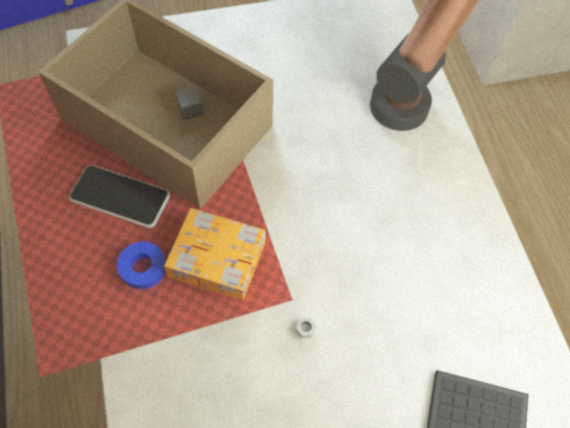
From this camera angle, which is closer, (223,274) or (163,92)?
(223,274)

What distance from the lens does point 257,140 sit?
107.4cm

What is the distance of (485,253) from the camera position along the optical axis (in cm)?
99.5

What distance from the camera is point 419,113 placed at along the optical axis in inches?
42.37

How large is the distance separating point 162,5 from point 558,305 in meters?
1.529

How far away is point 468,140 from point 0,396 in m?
1.179

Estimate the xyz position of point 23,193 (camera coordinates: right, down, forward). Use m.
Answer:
(-0.415, -0.033, 1.023)

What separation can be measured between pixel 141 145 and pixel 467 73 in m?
1.374

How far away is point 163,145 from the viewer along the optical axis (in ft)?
3.048

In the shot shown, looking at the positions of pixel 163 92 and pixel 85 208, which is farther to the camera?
pixel 163 92

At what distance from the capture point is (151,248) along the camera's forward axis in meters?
0.962

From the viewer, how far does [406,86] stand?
3.297 ft

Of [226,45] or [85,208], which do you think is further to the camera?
[226,45]

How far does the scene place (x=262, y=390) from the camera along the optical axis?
0.886 meters

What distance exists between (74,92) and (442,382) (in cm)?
68.3

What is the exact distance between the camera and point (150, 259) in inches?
38.17

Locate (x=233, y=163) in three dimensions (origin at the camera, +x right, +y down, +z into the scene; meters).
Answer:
(-0.083, -0.081, 1.037)
